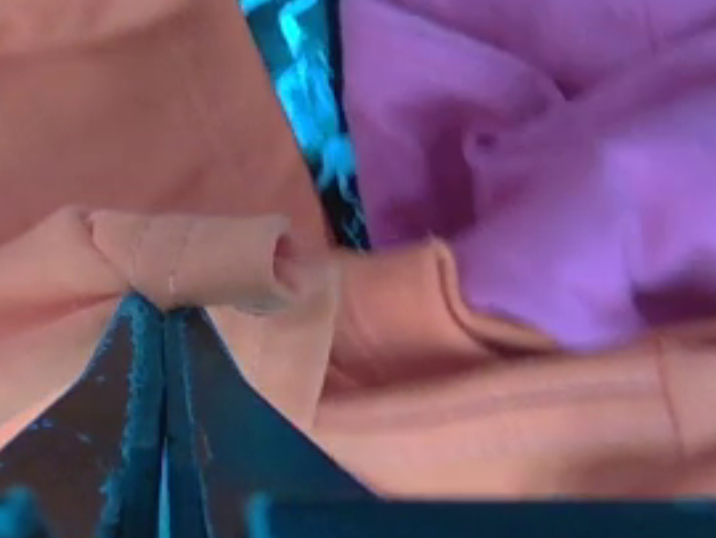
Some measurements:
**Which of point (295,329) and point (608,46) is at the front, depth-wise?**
Point (295,329)

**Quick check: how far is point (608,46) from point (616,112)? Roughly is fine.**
About 0.02 meters

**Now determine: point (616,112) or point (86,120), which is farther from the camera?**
Point (86,120)

